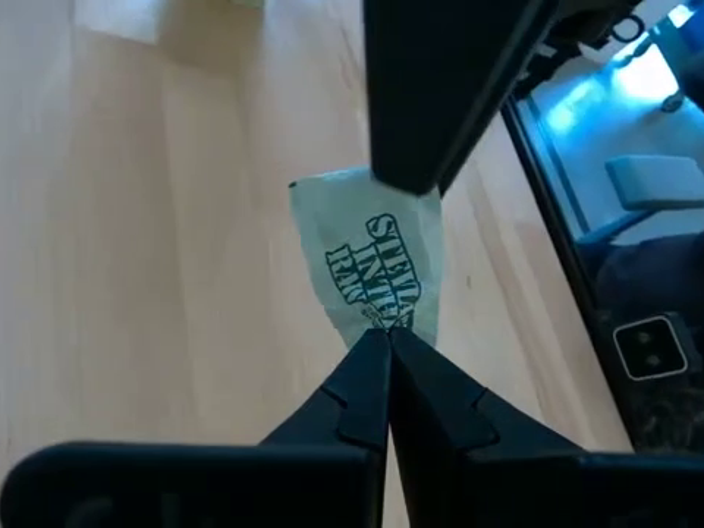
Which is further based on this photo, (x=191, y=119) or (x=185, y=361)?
(x=191, y=119)

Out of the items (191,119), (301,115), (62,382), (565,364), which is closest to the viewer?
(62,382)

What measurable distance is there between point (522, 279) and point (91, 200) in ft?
1.04

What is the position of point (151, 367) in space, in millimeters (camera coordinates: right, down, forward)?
(-92, 48, 212)

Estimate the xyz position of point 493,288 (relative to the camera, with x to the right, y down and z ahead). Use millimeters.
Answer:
(107, 19, 367)

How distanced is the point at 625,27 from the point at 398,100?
0.82 metres

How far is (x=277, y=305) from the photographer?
261 millimetres

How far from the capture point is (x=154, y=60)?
0.929ft

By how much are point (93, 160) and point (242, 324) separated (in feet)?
0.38

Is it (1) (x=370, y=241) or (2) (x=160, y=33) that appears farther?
(2) (x=160, y=33)

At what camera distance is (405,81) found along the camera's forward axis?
86 mm

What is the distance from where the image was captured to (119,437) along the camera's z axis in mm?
194

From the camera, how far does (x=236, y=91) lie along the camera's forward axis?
308mm

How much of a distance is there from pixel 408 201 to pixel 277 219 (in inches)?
7.36

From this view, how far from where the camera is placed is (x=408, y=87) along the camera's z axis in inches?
3.38

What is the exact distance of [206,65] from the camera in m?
0.30

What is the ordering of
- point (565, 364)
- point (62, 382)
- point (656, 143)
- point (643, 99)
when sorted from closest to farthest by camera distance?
point (62, 382)
point (565, 364)
point (656, 143)
point (643, 99)

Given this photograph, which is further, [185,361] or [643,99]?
[643,99]

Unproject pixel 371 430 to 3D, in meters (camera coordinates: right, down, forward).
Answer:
(0.002, 0.022, 0.062)

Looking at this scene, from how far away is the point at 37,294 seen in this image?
19.9 centimetres

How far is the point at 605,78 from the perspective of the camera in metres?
3.16

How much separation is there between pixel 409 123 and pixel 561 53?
70.4 centimetres

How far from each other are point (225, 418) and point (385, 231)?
15.4 cm
